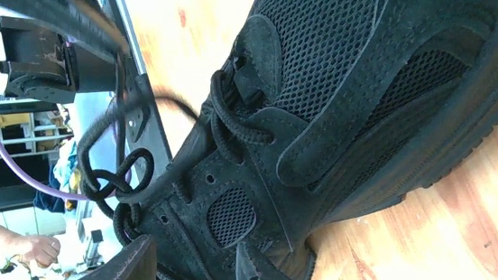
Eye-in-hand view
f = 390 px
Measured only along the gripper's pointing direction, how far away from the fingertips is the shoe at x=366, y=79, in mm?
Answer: 14 mm
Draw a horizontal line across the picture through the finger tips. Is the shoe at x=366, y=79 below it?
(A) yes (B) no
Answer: B
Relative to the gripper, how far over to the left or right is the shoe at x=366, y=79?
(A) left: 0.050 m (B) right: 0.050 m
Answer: B
